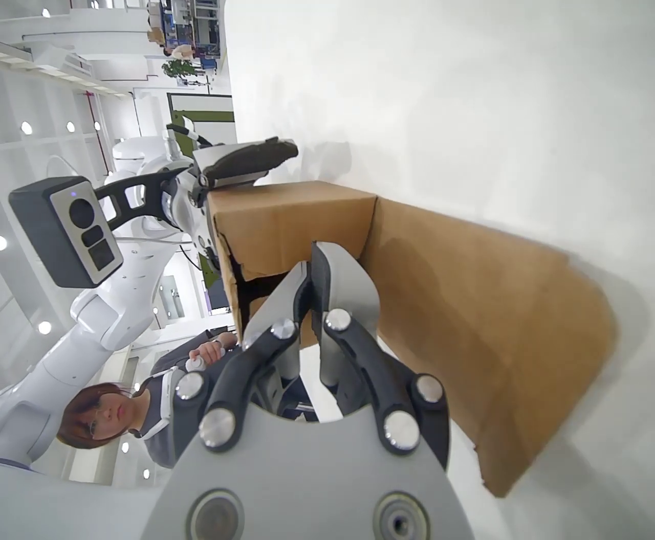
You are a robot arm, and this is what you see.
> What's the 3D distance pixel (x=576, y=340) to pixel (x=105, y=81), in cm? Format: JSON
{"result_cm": 763.0}
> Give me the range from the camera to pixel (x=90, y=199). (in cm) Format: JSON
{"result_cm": 14.6}
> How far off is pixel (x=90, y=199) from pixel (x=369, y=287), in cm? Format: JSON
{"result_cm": 18.1}
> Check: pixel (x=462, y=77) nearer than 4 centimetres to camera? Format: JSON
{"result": false}
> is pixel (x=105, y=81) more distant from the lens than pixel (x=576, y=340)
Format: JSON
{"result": true}
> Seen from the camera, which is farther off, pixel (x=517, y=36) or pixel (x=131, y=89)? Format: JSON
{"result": "pixel (x=131, y=89)"}
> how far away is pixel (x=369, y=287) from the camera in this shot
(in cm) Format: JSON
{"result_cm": 9.7}
